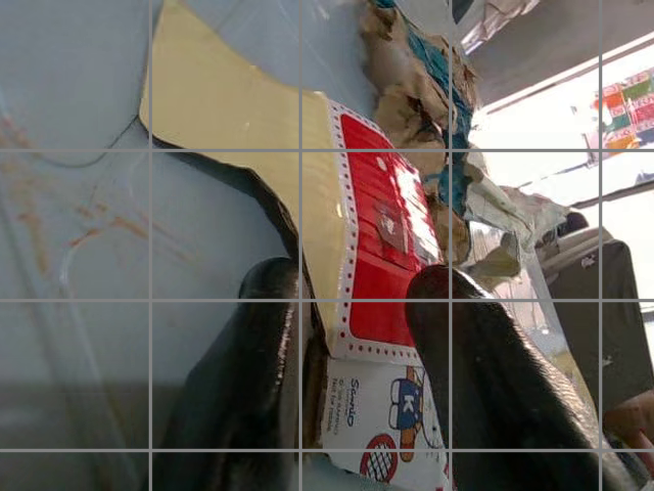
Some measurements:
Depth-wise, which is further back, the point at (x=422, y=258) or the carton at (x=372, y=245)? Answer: The point at (x=422, y=258), I'd say.
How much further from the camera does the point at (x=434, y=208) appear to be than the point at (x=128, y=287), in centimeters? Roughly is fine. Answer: Roughly 13 centimeters farther from the camera.
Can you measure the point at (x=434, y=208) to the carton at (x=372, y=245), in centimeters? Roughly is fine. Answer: Estimated: 10 centimeters.
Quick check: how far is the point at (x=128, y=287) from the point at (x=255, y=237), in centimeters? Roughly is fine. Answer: Estimated: 4 centimeters.
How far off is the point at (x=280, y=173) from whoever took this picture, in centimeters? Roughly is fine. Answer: Its depth is about 12 centimeters.
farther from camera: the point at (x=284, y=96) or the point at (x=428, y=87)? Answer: The point at (x=428, y=87) is farther.
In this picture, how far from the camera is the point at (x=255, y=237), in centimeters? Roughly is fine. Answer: 12 centimeters.
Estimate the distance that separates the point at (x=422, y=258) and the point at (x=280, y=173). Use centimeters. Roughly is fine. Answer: Close to 6 centimeters.
